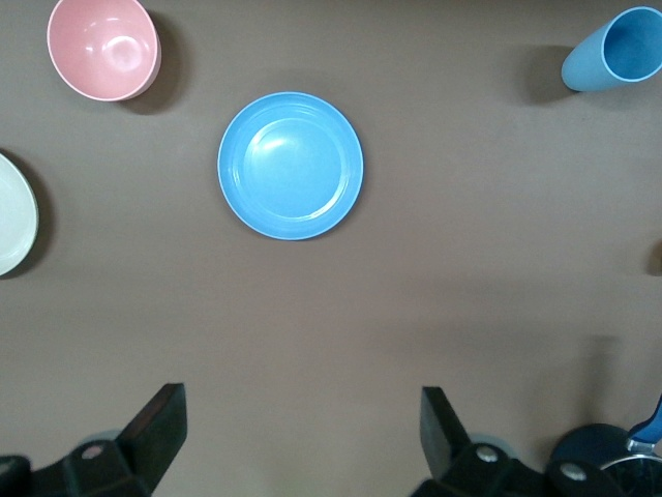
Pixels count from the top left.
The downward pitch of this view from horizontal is 81°.
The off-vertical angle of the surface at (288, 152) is 90°.
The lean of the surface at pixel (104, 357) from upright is 90°.
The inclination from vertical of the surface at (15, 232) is 87°.
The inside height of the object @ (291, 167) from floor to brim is 1.3 centimetres.
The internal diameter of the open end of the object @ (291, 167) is 18.6 centimetres.
